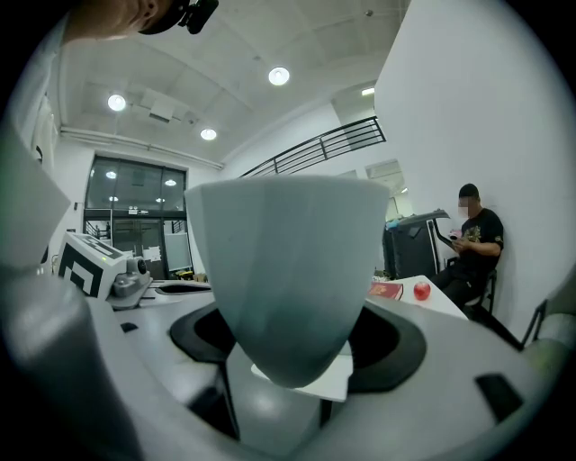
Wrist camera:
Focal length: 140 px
What depth does the camera see pixel (256,138) at?
A. 5.0 feet
B. 14.8 feet
C. 2.9 feet
D. 8.6 feet
Answer: B
Can you tell how far pixel (405,181) is from the camera?
A. 7.3 feet
B. 15.7 feet
Answer: A
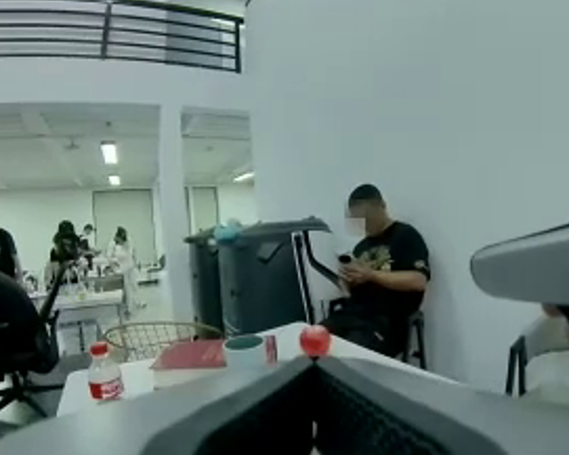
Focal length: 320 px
What depth does the camera see pixel (55,189) at?
A. 32.0 feet
B. 20.2 feet
Answer: B
Can you tell how far pixel (381,59) is from the camera?
A. 3.0 feet
B. 10.3 feet
C. 5.5 feet
Answer: C
